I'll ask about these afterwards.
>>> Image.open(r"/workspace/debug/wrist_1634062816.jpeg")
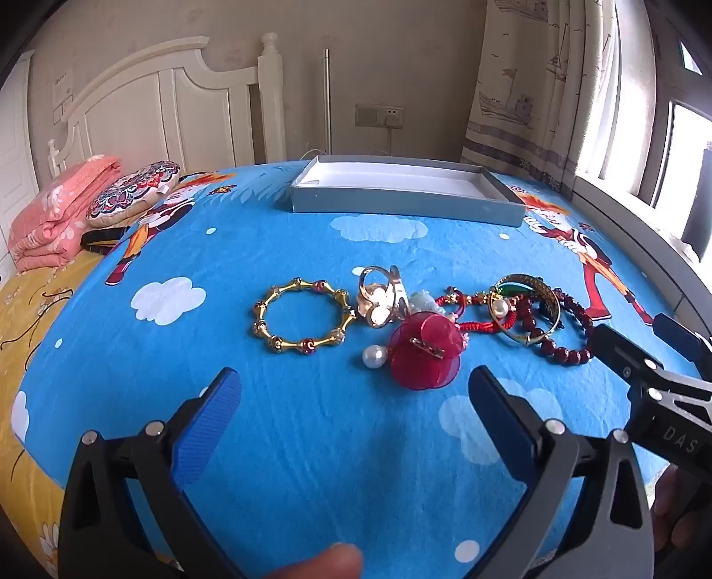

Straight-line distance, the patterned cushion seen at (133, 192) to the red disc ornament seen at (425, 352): 0.848 m.
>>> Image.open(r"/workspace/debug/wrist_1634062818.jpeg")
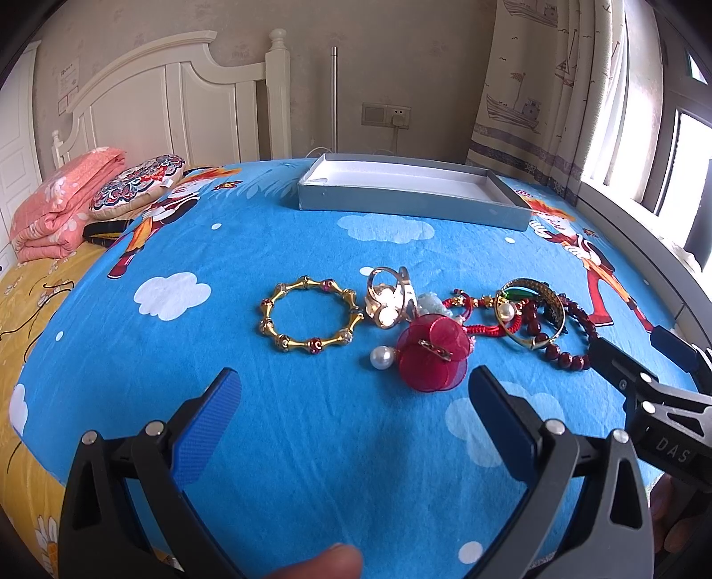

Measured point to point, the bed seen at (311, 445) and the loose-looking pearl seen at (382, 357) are 0.062 m apart.
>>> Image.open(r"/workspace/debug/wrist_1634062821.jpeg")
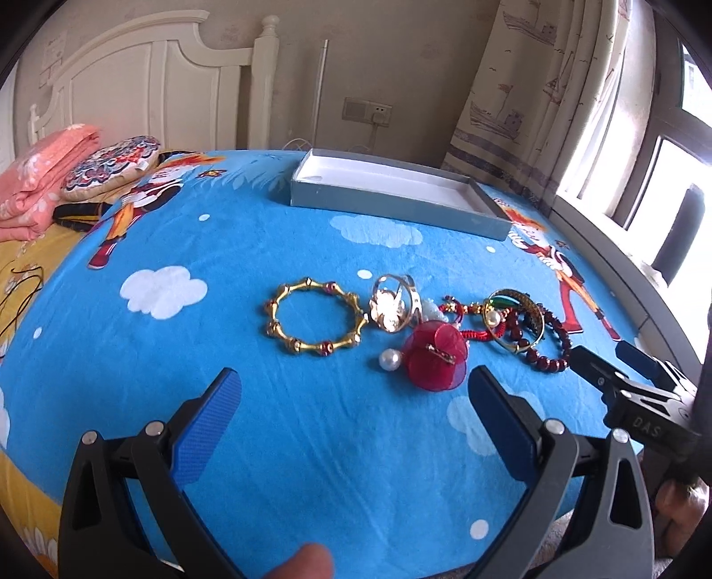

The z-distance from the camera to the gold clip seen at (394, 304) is 0.193 m.
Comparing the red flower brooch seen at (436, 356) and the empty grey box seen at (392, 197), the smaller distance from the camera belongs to the red flower brooch.
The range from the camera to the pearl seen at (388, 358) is 0.163 m.
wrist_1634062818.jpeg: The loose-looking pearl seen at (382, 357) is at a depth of 0.150 m.
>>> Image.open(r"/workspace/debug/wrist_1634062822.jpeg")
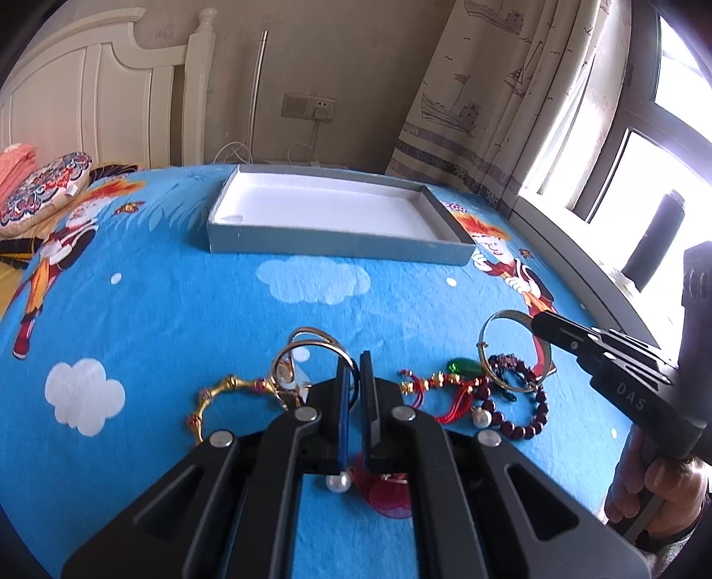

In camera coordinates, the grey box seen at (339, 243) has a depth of 0.257 m.
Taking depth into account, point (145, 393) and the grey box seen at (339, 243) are 0.207 m apart.
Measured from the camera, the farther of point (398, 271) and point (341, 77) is point (341, 77).
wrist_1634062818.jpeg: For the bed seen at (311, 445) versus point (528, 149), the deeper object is point (528, 149).
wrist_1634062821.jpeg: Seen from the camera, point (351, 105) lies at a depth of 0.815 m.
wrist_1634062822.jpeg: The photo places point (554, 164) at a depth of 0.521 m.
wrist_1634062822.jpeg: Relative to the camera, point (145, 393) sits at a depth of 0.130 m.
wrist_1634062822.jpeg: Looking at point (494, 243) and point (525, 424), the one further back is point (494, 243).
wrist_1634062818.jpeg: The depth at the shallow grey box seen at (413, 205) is 0.291 m.
